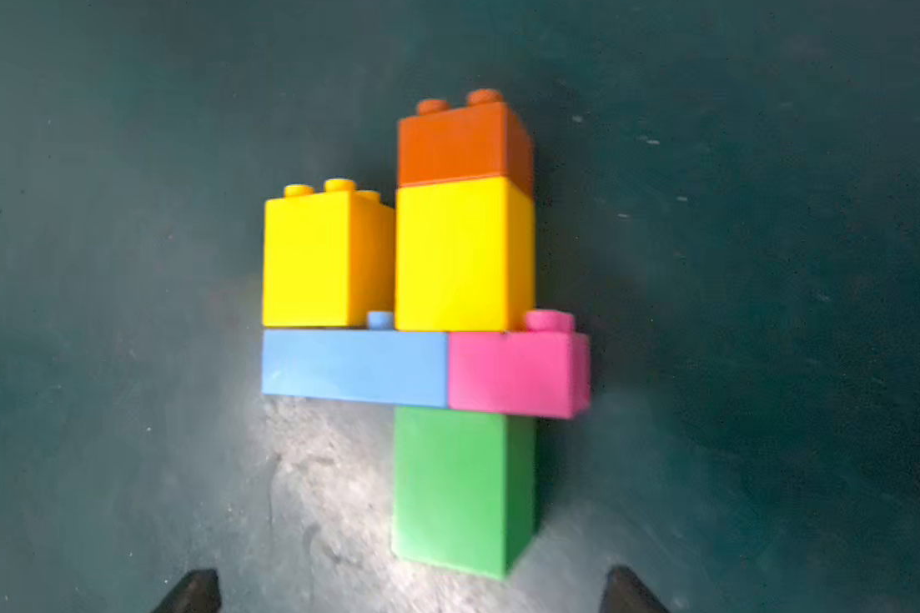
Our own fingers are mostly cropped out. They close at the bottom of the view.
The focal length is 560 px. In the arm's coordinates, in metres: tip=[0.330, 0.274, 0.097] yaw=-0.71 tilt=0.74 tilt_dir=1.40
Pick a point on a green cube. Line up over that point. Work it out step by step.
Green cube: pixel (463, 487)
Spot straight below the gripper: (487, 530)
Gap right in the picture ≈ -0.006 m
Gap up in the picture ≈ 0.009 m
Picture right, in the arm's axes = (cos(yaw), sin(yaw)) = (cos(-0.71), sin(-0.71)) = (0.758, -0.652)
Picture up, in the arm's axes = (-sin(yaw), cos(yaw)) = (0.652, 0.758)
Move = gap right * picture right + gap up * picture up = -0.006 * (0.758, -0.652) + 0.009 * (0.652, 0.758) = (0.001, 0.011) m
Goal = tip + move = (0.330, 0.274) + (0.001, 0.011) = (0.331, 0.285) m
Distance to move = sqrt(0.001^2 + 0.011^2) = 0.011 m
Lined up before moving (within 0.02 m)? 0.011 < 0.02, so yes
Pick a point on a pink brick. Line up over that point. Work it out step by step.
Pink brick: pixel (520, 373)
Spot straight below the gripper: (487, 530)
Gap right in the picture ≈ 0.011 m
Gap up in the picture ≈ 0.037 m
Picture right, in the arm's axes = (cos(yaw), sin(yaw)) = (cos(-0.71), sin(-0.71)) = (0.758, -0.652)
Picture up, in the arm's axes = (-sin(yaw), cos(yaw)) = (0.652, 0.758)
Move = gap right * picture right + gap up * picture up = 0.011 * (0.758, -0.652) + 0.037 * (0.652, 0.758) = (0.032, 0.021) m
Goal = tip + move = (0.330, 0.274) + (0.032, 0.021) = (0.362, 0.295) m
Distance to move = sqrt(0.032^2 + 0.021^2) = 0.038 m
Lined up before moving (within 0.02 m)? 0.038 >= 0.02, so no
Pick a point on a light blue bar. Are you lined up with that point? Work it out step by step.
Light blue bar: pixel (353, 369)
Spot straight below the gripper: (487, 530)
Gap right in the picture ≈ -0.037 m
Gap up in the picture ≈ 0.039 m
Picture right, in the arm's axes = (cos(yaw), sin(yaw)) = (cos(-0.71), sin(-0.71)) = (0.758, -0.652)
Picture up, in the arm's axes = (-sin(yaw), cos(yaw)) = (0.652, 0.758)
Move = gap right * picture right + gap up * picture up = -0.037 * (0.758, -0.652) + 0.039 * (0.652, 0.758) = (-0.003, 0.054) m
Goal = tip + move = (0.330, 0.274) + (-0.003, 0.054) = (0.327, 0.328) m
Distance to move = sqrt((-0.003)^2 + 0.054^2) = 0.054 m
Lined up (within 0.02 m)? 0.054 >= 0.02, so no
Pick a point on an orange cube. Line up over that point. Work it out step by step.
Orange cube: pixel (463, 148)
Spot straight below the gripper: (487, 530)
Gap right in the picture ≈ -0.002 m
Gap up in the picture ≈ 0.094 m
Picture right, in the arm's axes = (cos(yaw), sin(yaw)) = (cos(-0.71), sin(-0.71)) = (0.758, -0.652)
Picture up, in the arm's axes = (-sin(yaw), cos(yaw)) = (0.652, 0.758)
Move = gap right * picture right + gap up * picture up = -0.002 * (0.758, -0.652) + 0.094 * (0.652, 0.758) = (0.060, 0.073) m
Goal = tip + move = (0.330, 0.274) + (0.060, 0.073) = (0.390, 0.347) m
Distance to move = sqrt(0.060^2 + 0.073^2) = 0.094 m
Lined up before moving (within 0.02 m)? 0.094 >= 0.02, so no
